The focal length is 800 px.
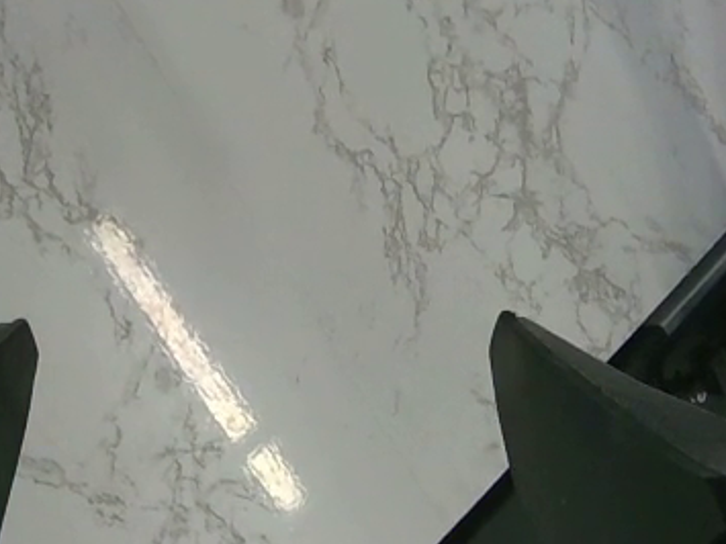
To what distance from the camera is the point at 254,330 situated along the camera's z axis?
0.387 m

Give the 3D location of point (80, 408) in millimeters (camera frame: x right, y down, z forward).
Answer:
(-124, 60, 341)

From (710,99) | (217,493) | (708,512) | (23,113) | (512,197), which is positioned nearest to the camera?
(708,512)

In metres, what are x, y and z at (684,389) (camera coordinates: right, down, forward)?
(0.204, 0.075, 0.545)

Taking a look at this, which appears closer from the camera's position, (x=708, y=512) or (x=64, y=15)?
(x=708, y=512)

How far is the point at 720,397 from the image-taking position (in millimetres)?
556

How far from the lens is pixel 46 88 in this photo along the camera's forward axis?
332mm

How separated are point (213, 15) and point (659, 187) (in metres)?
0.322

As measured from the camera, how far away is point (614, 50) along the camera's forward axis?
1.723ft

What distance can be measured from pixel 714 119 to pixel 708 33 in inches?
2.36

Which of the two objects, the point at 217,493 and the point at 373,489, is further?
the point at 373,489

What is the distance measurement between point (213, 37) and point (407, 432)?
0.227m

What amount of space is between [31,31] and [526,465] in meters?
0.290

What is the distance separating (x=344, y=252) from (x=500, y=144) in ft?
0.404

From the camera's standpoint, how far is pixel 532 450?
0.438ft

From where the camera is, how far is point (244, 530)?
38.4 cm

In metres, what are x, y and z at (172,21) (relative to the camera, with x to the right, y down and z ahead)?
(-0.089, -0.118, 0.364)

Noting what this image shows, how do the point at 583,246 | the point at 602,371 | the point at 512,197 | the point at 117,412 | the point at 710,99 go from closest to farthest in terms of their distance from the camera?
the point at 602,371, the point at 117,412, the point at 512,197, the point at 583,246, the point at 710,99

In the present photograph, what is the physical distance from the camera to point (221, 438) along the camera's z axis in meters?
0.378

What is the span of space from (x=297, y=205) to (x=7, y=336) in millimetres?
275

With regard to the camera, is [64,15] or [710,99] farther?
[710,99]

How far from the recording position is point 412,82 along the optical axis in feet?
1.440

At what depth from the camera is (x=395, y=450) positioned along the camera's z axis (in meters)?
0.432
